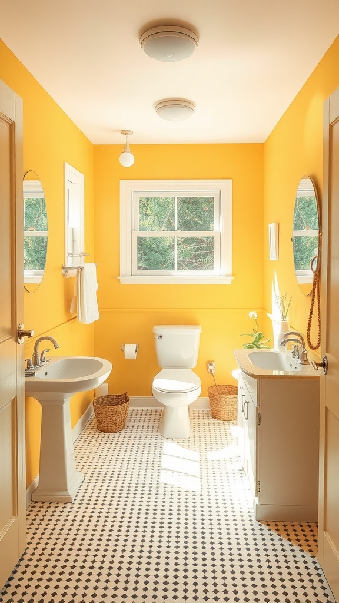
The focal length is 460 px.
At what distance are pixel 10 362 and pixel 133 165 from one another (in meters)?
2.73

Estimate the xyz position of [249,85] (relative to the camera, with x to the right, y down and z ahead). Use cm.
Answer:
(49, -132, 281)

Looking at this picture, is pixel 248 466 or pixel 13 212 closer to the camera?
pixel 13 212

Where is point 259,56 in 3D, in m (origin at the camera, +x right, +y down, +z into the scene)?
(0.48, -1.29, 2.41)

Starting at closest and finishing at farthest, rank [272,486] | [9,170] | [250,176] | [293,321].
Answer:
[9,170], [272,486], [293,321], [250,176]

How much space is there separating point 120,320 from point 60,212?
134 cm

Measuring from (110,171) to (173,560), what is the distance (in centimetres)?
323

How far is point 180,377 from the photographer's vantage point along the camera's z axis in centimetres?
371

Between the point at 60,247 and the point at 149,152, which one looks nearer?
the point at 60,247

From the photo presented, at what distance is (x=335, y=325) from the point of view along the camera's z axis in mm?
1802

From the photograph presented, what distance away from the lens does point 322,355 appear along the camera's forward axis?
1.93 meters

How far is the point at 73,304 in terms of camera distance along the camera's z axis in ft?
11.5

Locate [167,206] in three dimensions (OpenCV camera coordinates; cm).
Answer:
(-2, -89, 427)

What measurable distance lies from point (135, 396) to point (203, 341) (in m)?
0.84

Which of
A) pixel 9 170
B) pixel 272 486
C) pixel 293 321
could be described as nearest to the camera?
pixel 9 170

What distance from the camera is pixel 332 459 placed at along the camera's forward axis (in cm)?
184

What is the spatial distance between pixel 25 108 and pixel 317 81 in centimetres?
164

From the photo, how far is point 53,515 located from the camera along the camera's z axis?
8.32 feet

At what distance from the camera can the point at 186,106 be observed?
3119 mm

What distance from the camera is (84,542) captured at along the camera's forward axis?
7.45 ft

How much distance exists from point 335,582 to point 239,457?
4.85 ft

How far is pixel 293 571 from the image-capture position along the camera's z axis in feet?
6.72

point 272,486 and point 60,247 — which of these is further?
point 60,247
